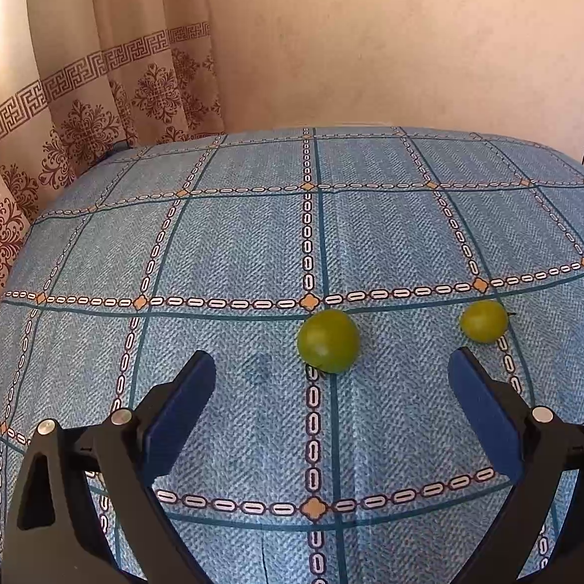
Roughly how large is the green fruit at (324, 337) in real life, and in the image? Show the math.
Physical size ≈ 3.4 cm
Edge pixels: (301, 326), (357, 354)
Size in the image = sqrt((357 - 301)^2 + (354 - 326)^2) = 63 px
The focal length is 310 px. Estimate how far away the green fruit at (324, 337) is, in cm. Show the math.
Depth = focal length * physical size / size in the image = 310 * 3.4 / 63 = 16.7 cm
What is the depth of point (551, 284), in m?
0.208
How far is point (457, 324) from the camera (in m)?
0.192
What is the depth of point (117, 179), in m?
0.317
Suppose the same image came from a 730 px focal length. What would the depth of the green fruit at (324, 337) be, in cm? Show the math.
Depth = focal length * physical size / size in the image = 730 * 3.4 / 63 = 39.4 cm
